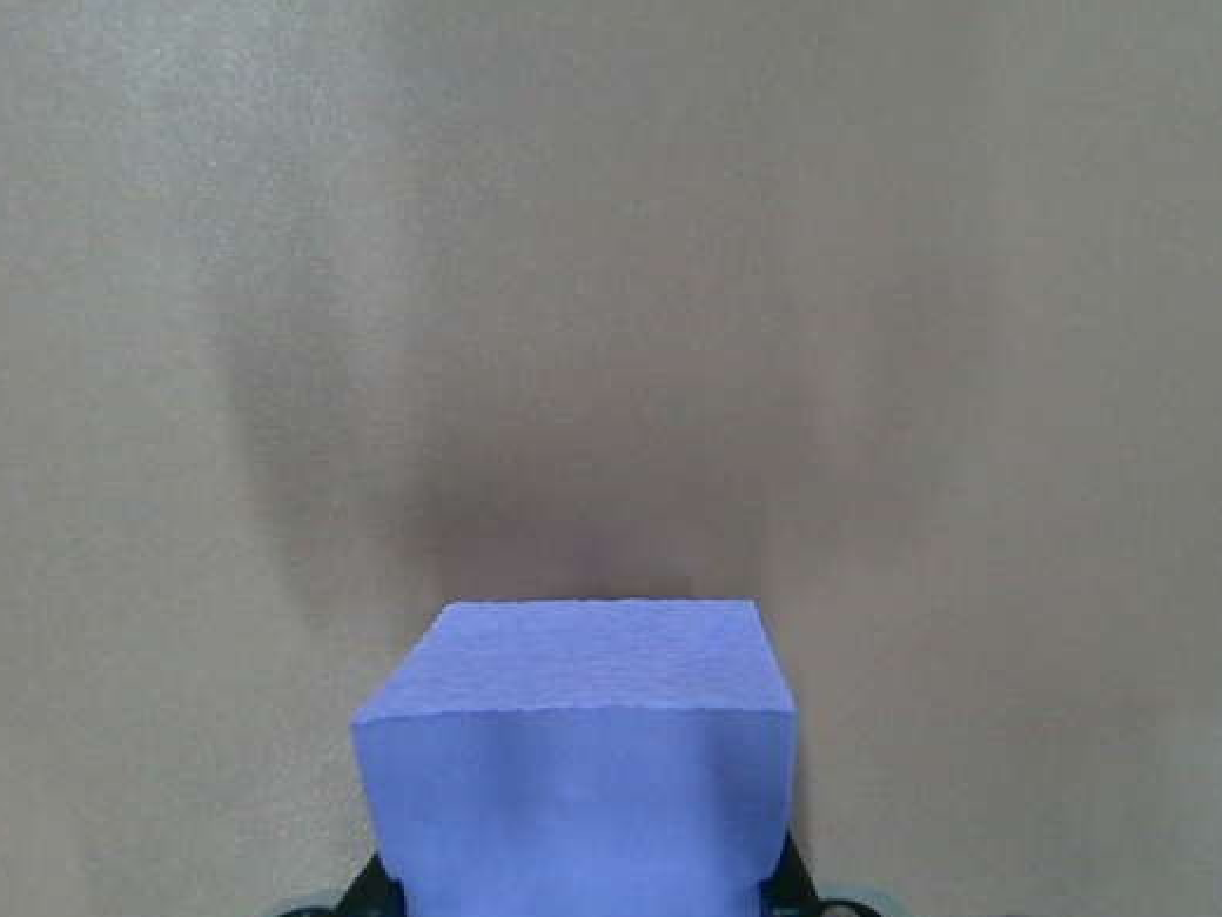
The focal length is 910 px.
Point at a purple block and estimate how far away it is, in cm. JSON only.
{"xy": [579, 765], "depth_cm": 12.6}
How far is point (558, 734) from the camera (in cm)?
12.5
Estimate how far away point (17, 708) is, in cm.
16.9
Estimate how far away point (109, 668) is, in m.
0.17
